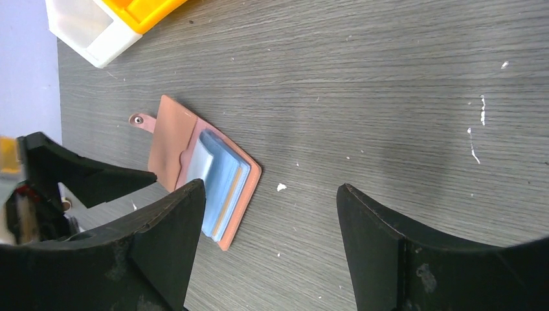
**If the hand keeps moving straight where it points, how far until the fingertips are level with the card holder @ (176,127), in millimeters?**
146 millimeters.

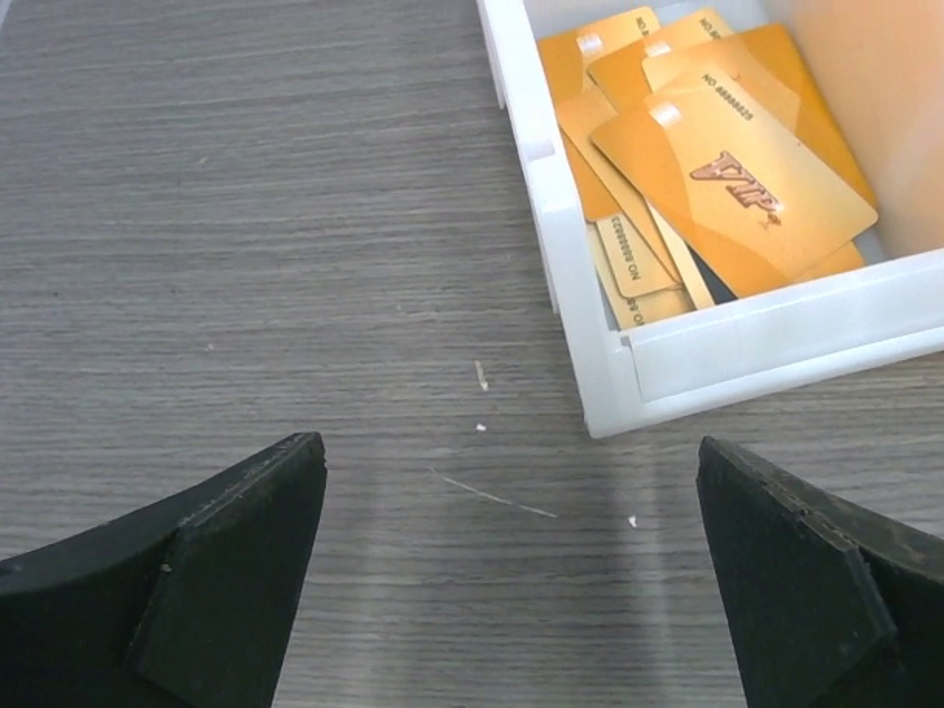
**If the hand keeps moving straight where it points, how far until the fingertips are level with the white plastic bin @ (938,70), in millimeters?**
86 millimeters.

